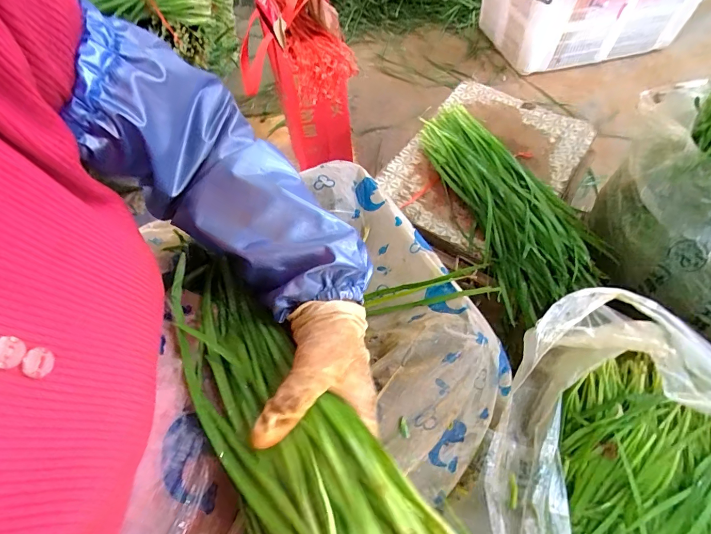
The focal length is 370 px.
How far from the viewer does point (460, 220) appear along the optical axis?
66.7 centimetres

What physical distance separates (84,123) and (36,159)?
52 mm

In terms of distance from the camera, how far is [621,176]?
63.0 centimetres

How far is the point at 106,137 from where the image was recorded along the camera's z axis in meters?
0.231

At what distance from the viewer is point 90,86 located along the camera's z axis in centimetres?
21.1

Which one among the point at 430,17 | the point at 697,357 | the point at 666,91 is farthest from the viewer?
the point at 430,17

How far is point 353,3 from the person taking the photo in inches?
52.21

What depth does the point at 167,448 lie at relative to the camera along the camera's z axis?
0.234 metres

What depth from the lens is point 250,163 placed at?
29.8 centimetres

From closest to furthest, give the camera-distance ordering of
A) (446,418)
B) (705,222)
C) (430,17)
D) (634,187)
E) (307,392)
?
1. (307,392)
2. (446,418)
3. (705,222)
4. (634,187)
5. (430,17)

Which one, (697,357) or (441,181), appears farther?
(441,181)

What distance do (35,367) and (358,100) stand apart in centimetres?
121.3

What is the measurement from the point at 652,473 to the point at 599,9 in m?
1.169

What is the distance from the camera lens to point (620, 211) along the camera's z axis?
624 mm

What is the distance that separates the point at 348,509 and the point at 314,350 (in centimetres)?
9.4

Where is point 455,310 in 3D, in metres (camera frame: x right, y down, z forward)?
(0.105, 0.045, 0.390)

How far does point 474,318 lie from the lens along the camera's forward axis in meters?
0.378

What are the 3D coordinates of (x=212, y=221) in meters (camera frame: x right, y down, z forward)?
(-0.111, -0.035, 0.289)

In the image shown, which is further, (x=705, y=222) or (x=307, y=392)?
(x=705, y=222)

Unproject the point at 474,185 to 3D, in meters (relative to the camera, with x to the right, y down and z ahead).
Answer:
(0.204, -0.140, 0.639)

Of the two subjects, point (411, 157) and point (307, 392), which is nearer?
point (307, 392)

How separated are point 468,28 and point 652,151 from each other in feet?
3.116

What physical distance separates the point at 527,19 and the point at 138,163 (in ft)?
3.889
